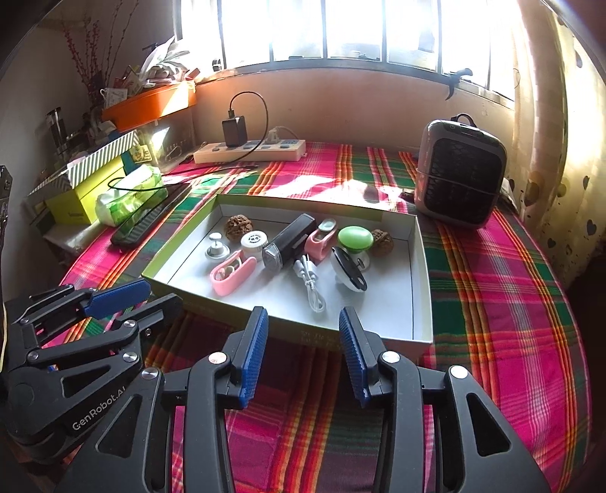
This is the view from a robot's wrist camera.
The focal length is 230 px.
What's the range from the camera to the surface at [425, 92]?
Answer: 39.0 cm
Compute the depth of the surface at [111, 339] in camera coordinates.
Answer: 7.8 cm
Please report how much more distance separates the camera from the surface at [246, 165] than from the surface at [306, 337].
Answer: 28.2 cm
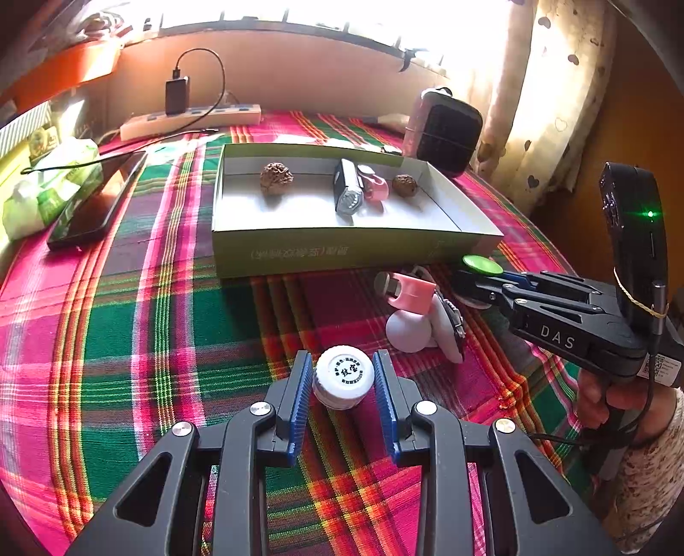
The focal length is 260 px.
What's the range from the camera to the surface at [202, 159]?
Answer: 24.8 cm
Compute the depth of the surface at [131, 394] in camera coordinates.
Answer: 9.2 cm
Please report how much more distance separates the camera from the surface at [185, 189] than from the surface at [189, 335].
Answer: 8.0 cm
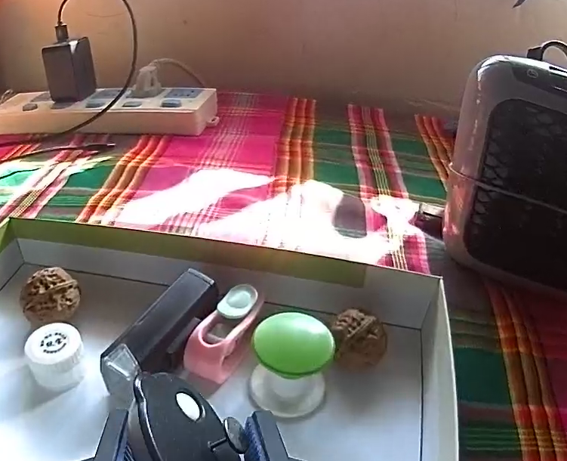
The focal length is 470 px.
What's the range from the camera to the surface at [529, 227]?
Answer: 24.0 cm
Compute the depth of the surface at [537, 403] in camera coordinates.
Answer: 20.0 cm
